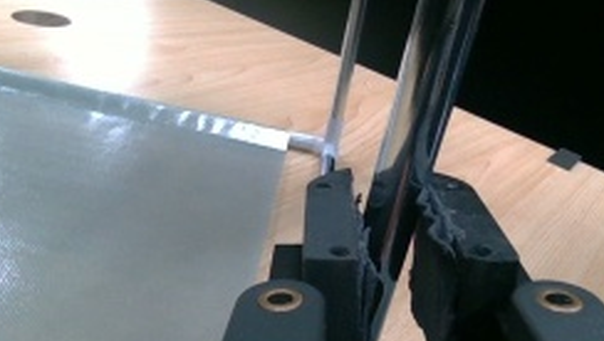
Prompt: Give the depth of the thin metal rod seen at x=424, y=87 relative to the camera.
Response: 8.7 centimetres from the camera.

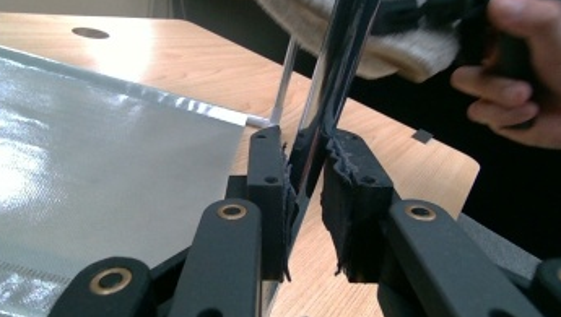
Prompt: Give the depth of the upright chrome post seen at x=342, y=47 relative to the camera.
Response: 8.5 centimetres from the camera.

